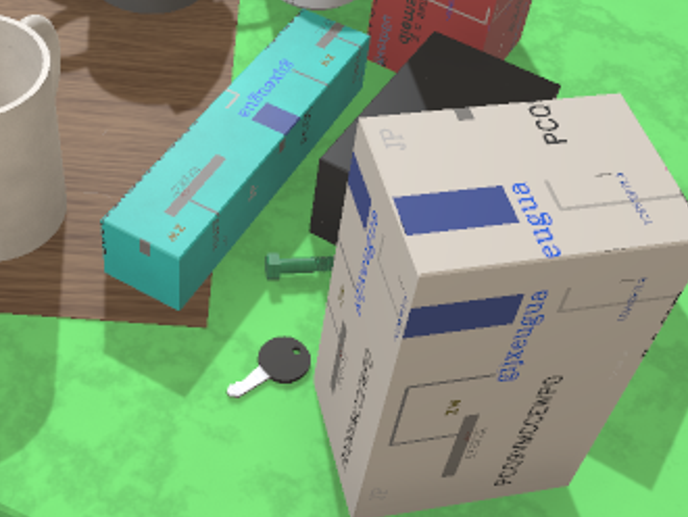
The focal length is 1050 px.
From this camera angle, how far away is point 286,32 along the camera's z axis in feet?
1.90

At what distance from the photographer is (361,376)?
0.40 metres

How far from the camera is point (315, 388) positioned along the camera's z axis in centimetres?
47.9

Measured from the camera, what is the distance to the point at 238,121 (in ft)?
1.73

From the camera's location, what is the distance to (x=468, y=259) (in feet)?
1.06

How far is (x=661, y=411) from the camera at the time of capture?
19.53 inches

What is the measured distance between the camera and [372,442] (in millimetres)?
393

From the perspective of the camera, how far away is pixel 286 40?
1.882 ft
